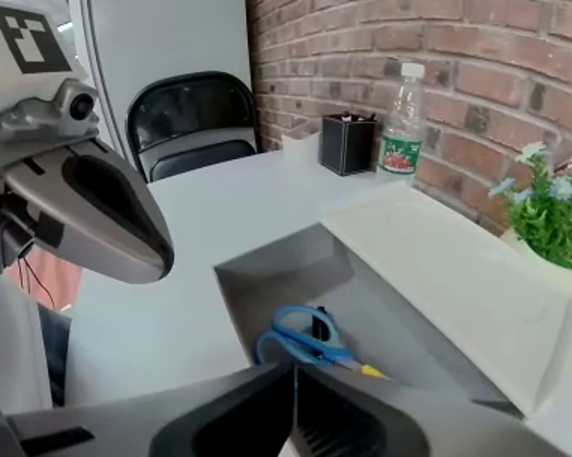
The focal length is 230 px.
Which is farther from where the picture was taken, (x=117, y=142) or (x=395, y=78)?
(x=117, y=142)

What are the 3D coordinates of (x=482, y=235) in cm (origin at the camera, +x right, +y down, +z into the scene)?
(19.6, 0.2, 18.3)

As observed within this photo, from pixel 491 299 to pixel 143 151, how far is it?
0.881 meters

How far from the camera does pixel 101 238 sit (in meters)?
0.089

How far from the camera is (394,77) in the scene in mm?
370

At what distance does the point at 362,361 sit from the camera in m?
0.162

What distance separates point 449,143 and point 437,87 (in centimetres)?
9.5

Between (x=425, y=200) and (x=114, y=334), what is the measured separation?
38.1cm

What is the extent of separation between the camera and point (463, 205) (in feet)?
1.066

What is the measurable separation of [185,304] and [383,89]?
502 millimetres

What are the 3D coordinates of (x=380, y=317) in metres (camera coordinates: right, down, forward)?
(0.088, 0.083, 0.192)

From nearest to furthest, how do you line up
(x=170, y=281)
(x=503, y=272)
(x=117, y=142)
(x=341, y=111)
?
(x=503, y=272) → (x=170, y=281) → (x=341, y=111) → (x=117, y=142)

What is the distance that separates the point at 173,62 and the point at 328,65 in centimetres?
48.5

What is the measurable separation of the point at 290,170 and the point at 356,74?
0.868 feet

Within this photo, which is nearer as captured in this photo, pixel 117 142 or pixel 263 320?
pixel 263 320

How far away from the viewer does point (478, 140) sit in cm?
27.3

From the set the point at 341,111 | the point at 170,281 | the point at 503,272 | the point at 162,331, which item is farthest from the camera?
the point at 341,111

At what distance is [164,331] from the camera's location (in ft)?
0.673

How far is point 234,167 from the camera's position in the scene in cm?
55.9

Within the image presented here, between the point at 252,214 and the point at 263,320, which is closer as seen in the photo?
the point at 263,320

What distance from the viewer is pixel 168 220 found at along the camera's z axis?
14.93 inches

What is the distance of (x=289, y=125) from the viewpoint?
0.784 meters

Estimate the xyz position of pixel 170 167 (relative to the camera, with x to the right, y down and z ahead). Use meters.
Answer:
(-0.396, -0.213, 0.739)
